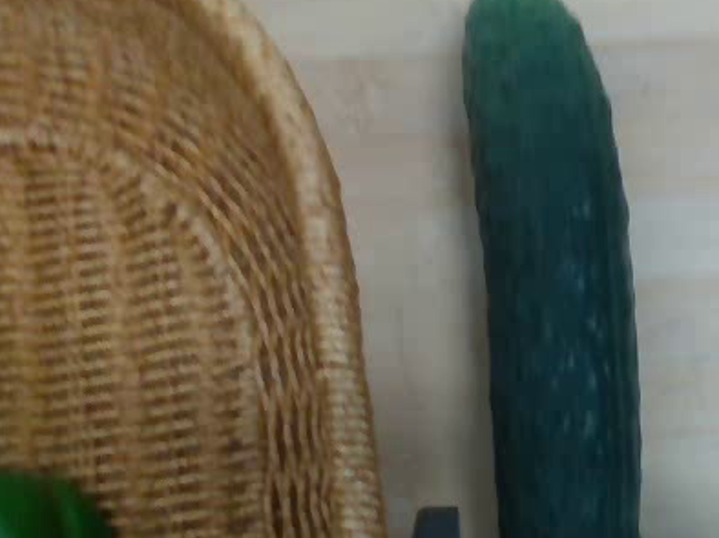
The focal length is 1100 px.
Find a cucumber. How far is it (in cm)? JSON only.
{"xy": [550, 199], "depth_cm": 26.7}
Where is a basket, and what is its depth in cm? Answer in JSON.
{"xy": [148, 329], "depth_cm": 30.7}
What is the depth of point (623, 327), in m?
0.263
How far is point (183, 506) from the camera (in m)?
0.295
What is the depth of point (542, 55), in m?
0.281
